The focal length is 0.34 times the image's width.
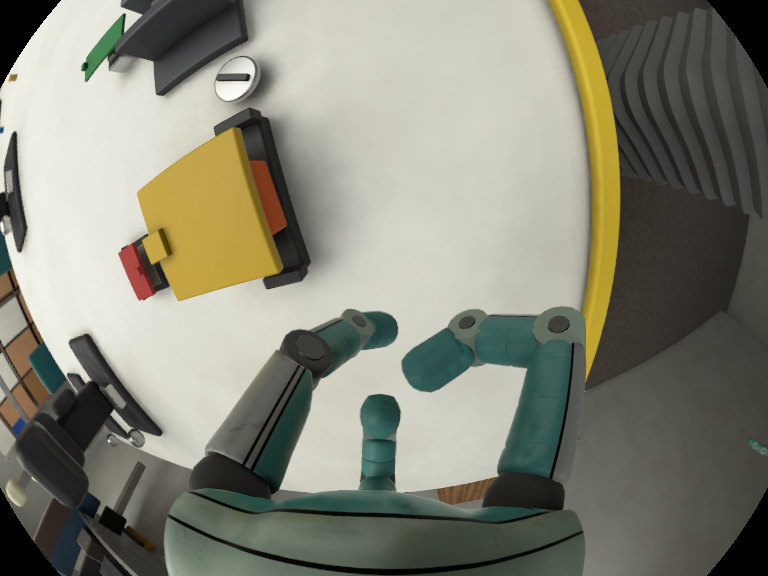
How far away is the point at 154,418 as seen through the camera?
0.659 m

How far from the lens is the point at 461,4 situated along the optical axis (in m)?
0.191

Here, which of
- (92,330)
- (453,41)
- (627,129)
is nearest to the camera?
(453,41)

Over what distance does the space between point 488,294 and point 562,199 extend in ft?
0.628

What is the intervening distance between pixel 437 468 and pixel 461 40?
973 mm

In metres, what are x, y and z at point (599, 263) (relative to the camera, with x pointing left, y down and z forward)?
(-0.353, -0.040, 0.324)

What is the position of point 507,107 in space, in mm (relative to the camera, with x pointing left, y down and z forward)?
(-164, -240, 261)

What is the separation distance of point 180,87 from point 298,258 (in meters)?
0.363

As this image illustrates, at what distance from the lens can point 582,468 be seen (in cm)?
113.6

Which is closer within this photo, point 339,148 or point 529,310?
point 339,148

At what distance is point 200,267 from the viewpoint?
0.252 meters

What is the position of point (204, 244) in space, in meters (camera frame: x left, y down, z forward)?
(0.199, -0.048, 0.240)

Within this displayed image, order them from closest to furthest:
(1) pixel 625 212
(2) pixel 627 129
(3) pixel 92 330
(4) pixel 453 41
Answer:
(4) pixel 453 41, (2) pixel 627 129, (3) pixel 92 330, (1) pixel 625 212

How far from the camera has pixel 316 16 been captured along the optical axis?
20.5cm

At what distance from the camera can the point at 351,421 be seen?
532 millimetres

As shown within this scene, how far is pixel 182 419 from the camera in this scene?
0.616 metres

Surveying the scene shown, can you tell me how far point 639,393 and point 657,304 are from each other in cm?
79.8

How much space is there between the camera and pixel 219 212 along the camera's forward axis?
0.736 feet

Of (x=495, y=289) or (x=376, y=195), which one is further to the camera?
(x=495, y=289)

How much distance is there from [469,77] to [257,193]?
29.7 centimetres

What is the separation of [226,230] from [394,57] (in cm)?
29.2

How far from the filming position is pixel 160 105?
0.241 m

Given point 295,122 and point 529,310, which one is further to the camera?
point 529,310
